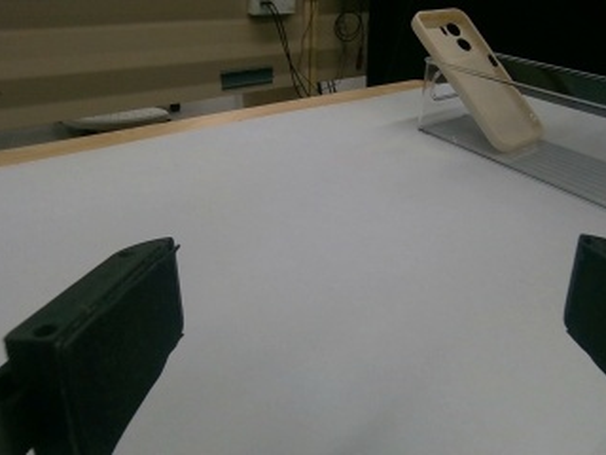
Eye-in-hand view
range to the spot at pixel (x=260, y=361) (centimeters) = 18.6
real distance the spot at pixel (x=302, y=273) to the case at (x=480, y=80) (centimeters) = 29.4
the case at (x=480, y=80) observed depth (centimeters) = 39.7
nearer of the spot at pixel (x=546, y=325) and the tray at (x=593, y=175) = spot at pixel (x=546, y=325)
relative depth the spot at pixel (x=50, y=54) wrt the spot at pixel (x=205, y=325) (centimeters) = 99.1
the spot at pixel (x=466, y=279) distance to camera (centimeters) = 23.2
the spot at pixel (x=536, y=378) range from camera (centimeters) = 17.6
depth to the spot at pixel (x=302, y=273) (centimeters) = 23.8
